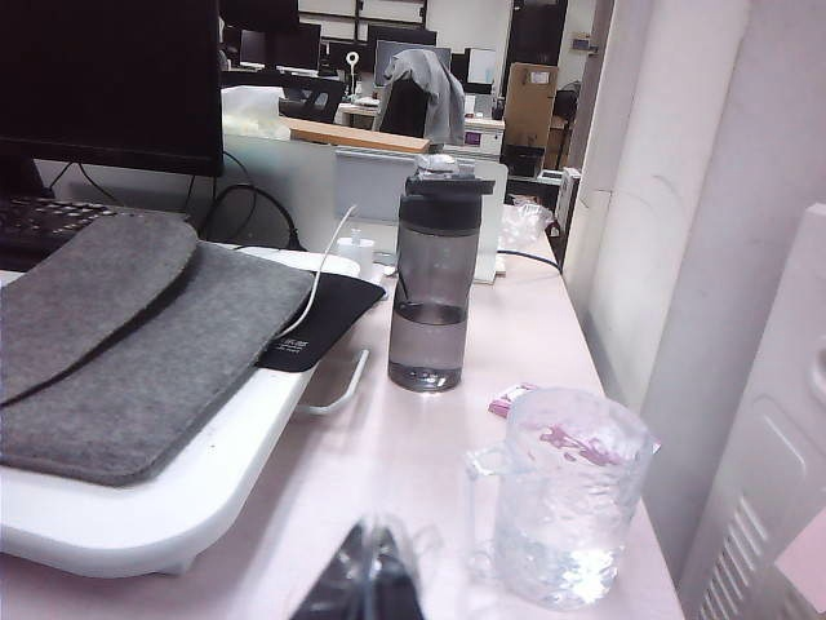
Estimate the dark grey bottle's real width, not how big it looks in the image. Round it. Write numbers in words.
Six centimetres.
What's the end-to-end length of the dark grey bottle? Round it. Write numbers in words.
Nineteen centimetres.
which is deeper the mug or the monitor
The monitor.
